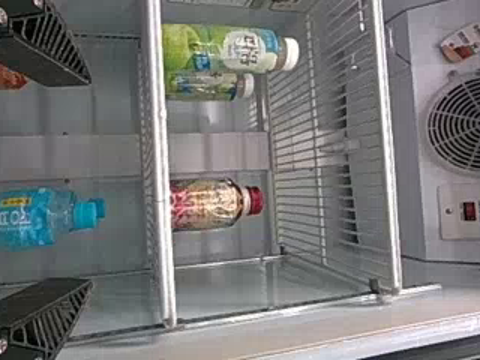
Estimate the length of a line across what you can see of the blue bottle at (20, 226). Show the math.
Physical size ≈ 6.0 cm
Edges: (19, 191), (22, 247)
Size in pixels = √((22 − 19)² + (247 − 191)²) = 56 px
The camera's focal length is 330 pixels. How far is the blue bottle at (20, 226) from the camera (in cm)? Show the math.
Depth = focal length × physical size ÷ size in pixels = 330 × 6.0 ÷ 56 = 35.4 cm
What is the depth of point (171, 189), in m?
0.388
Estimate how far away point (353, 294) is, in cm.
42.8
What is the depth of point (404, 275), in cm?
52.1
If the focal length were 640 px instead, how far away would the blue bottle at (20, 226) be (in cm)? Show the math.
Depth = focal length × physical size ÷ size in pixels = 640 × 6.0 ÷ 56 = 68.6 cm
